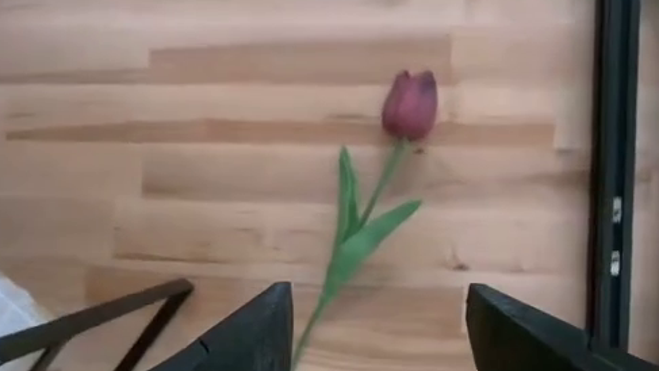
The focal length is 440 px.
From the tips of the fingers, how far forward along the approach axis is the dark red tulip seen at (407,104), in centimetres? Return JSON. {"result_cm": 20.3}
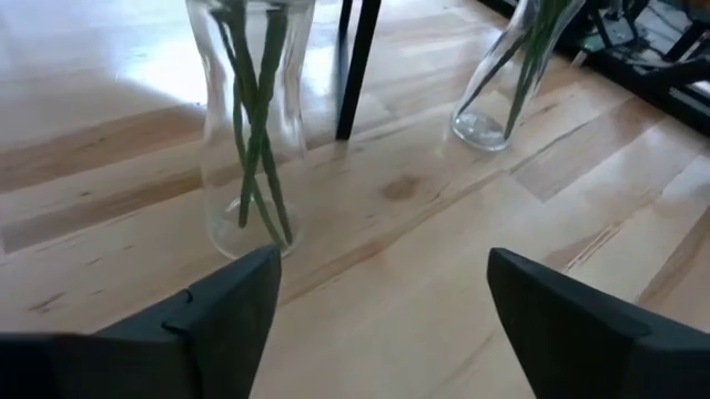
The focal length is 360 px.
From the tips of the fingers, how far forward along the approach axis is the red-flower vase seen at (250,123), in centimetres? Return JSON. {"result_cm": 5.9}
